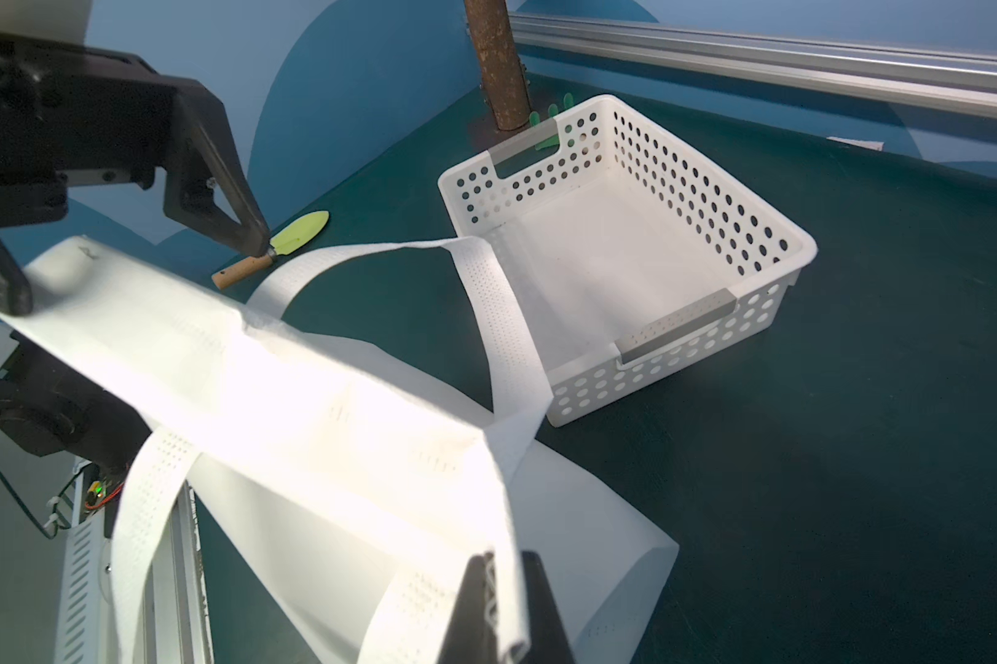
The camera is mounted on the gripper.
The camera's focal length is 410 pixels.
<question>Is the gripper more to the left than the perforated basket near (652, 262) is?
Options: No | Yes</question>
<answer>Yes</answer>
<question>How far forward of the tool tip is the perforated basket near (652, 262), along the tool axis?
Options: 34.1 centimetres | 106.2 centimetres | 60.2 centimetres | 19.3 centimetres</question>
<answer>34.1 centimetres</answer>
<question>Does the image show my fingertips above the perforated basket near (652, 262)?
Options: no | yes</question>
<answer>no</answer>
